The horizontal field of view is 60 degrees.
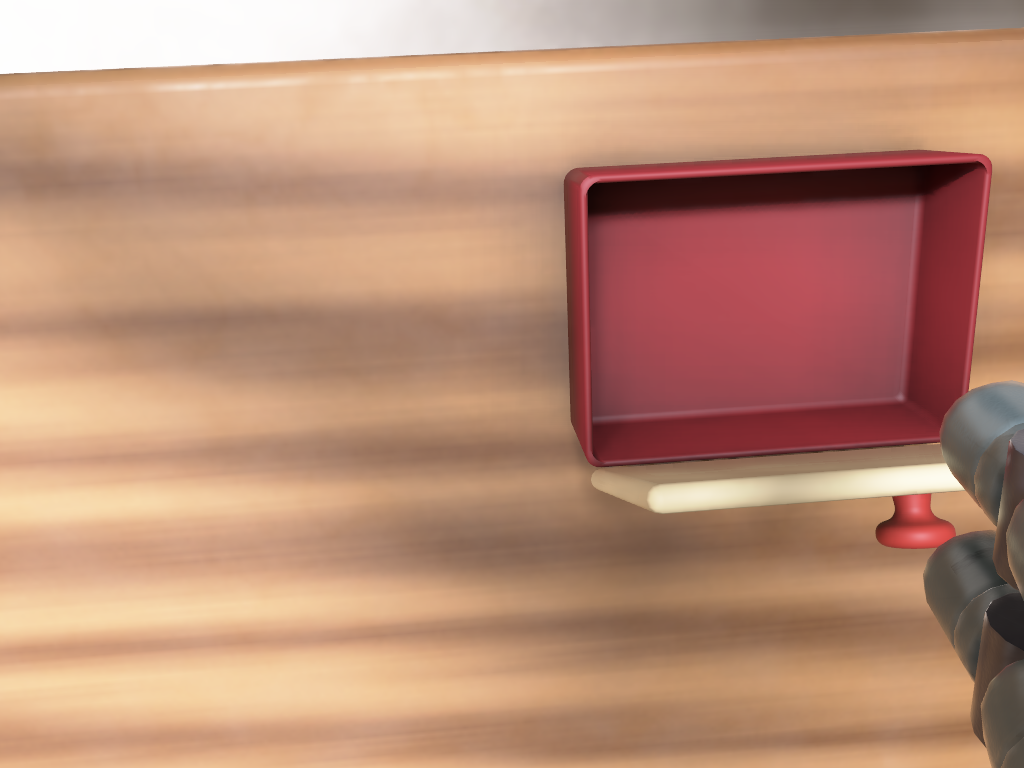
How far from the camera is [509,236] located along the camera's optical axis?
359 millimetres

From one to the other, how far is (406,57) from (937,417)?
0.256m

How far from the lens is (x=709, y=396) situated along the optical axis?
382mm

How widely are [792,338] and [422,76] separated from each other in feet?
0.607

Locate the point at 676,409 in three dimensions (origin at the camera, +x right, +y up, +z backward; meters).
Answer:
(0.071, -0.011, -0.383)

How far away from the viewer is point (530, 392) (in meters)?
0.379

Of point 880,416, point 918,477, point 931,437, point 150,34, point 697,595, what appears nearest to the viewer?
point 918,477

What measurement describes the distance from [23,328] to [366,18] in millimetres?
768

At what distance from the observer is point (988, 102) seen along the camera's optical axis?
35.8cm

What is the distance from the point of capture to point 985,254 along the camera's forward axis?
0.377 metres

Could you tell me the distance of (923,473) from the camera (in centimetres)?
23.7

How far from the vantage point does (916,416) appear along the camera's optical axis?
0.372m

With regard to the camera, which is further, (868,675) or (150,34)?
(150,34)

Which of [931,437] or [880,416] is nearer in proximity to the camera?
[931,437]

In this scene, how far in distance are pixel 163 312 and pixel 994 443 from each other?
0.320m

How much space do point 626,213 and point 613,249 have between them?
15 millimetres

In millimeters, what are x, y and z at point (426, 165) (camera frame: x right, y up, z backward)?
(-33, 85, -349)

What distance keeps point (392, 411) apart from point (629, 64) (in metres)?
0.168

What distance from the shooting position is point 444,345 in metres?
0.370

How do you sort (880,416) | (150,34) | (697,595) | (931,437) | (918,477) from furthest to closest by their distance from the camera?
(150,34) → (697,595) → (880,416) → (931,437) → (918,477)

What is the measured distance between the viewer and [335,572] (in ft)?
1.300

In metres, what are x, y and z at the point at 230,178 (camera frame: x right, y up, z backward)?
(-0.109, 0.079, -0.345)
